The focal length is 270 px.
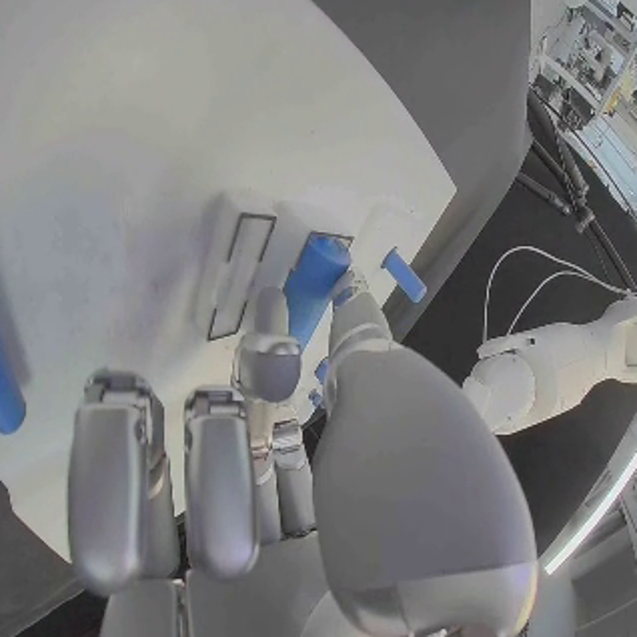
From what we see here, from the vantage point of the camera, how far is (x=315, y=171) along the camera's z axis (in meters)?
0.127

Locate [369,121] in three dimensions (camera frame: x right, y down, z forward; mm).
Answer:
(26, -83, 129)

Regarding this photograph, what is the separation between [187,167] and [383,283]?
0.234m

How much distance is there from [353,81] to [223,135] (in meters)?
0.062

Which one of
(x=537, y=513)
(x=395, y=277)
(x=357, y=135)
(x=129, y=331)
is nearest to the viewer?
(x=129, y=331)

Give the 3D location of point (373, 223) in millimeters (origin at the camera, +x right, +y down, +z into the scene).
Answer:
(40, -57, 194)

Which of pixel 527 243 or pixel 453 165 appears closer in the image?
pixel 453 165

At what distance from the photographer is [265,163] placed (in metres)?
0.105

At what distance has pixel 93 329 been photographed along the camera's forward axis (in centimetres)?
8.5

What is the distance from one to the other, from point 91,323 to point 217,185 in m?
0.064

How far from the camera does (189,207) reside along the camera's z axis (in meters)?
0.092

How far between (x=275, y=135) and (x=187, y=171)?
36mm

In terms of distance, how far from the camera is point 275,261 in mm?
126

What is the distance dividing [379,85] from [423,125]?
0.205 ft

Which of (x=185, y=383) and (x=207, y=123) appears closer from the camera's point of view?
(x=207, y=123)

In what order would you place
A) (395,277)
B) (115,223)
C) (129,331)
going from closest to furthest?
(115,223) < (129,331) < (395,277)

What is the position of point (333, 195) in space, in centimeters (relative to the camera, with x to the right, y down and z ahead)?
(0.8, -5.5, 14.6)

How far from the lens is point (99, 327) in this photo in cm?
8.6

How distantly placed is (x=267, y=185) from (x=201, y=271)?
0.135 feet

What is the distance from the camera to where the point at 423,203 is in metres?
0.240

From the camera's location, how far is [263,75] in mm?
81

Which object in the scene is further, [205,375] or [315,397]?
[315,397]

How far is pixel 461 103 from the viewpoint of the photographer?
0.583 ft
